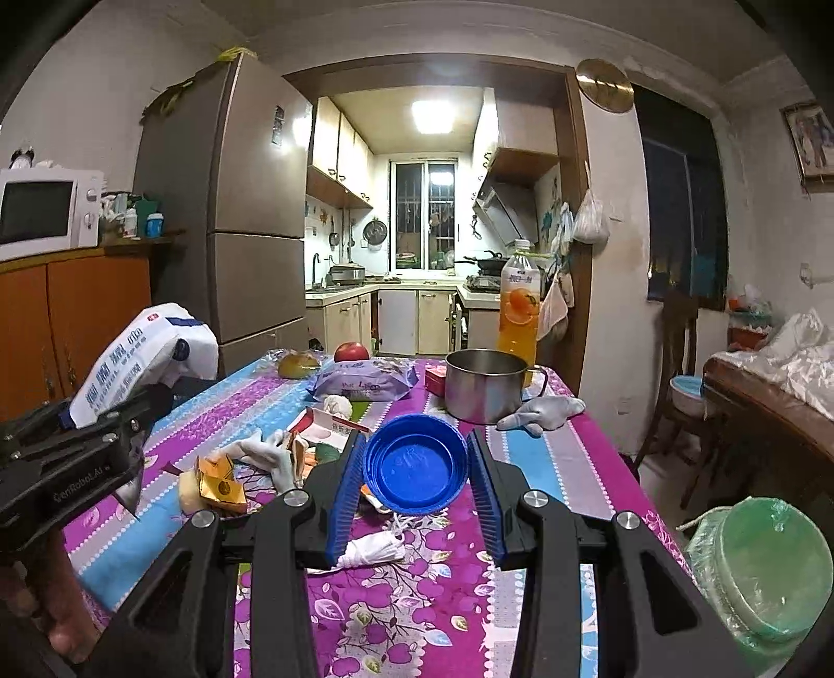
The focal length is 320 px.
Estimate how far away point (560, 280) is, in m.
1.43
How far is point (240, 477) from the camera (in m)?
0.33
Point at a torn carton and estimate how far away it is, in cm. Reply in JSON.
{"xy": [328, 425], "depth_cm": 42.4}
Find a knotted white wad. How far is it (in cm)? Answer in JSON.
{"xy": [372, 551], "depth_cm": 22.8}
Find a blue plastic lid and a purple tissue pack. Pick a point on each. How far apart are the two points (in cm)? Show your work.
Blue plastic lid: pixel (417, 464), depth ≈ 10.9 cm
Purple tissue pack: pixel (365, 384), depth ≈ 54.9 cm
Gap in the image plane ≈ 9.0 cm
Depth gap = 54.9 - 10.9 = 44.0 cm
Total distance = √(gap in the image plane² + depth gap²) = √(9.0² + 44.0²) = 44.9 cm
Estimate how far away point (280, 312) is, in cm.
114.7
